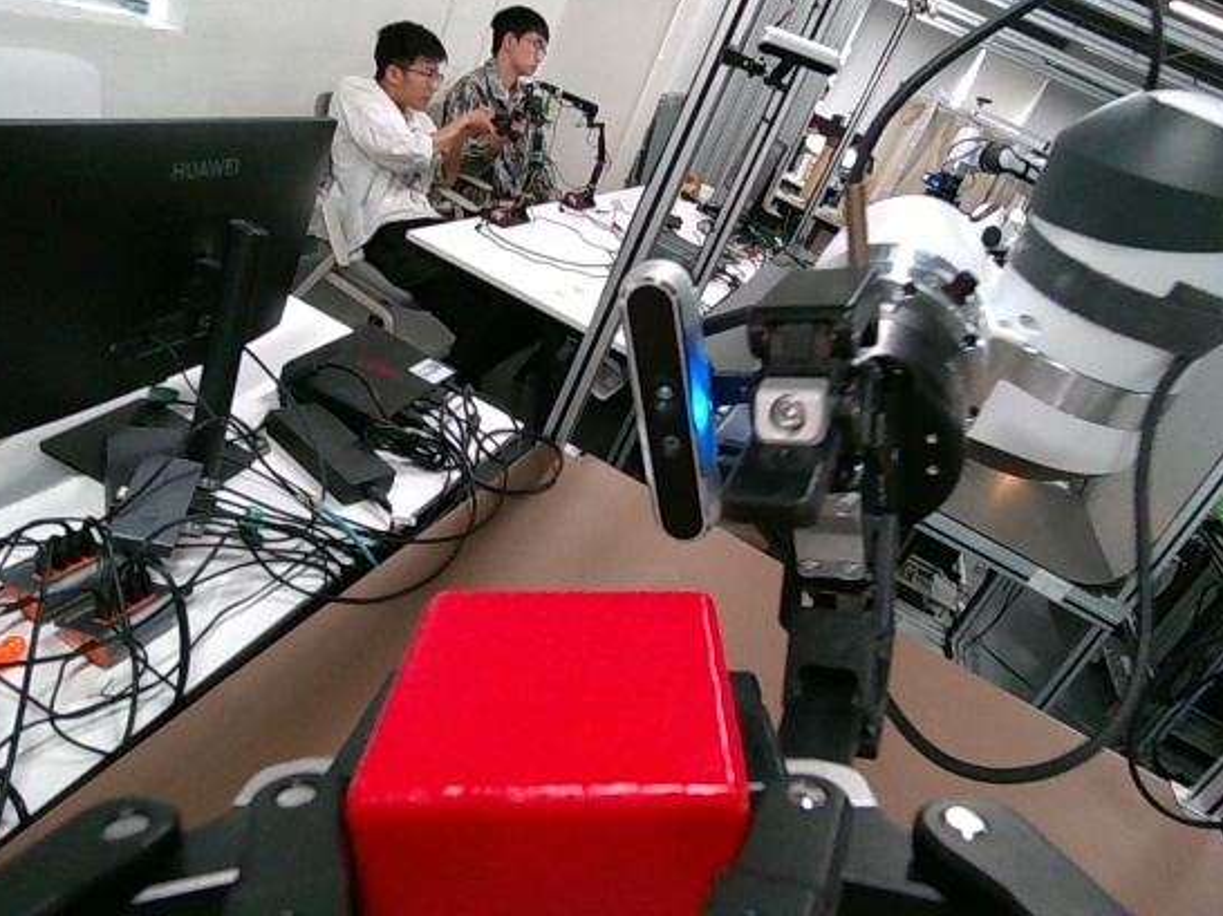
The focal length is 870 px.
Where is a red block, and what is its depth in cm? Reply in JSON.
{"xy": [552, 769], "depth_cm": 10.6}
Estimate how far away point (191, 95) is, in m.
2.754
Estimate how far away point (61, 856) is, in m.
0.100
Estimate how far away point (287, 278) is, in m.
1.212
